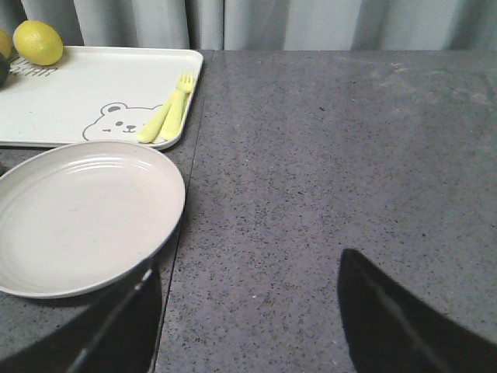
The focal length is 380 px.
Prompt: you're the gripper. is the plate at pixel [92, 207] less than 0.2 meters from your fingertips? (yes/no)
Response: No

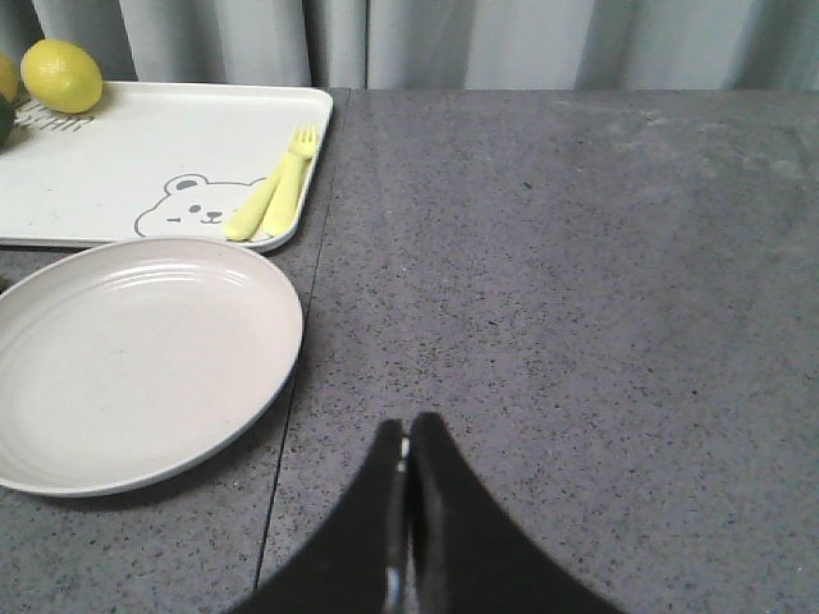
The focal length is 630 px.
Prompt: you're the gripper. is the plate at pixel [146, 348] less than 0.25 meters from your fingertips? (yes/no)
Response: No

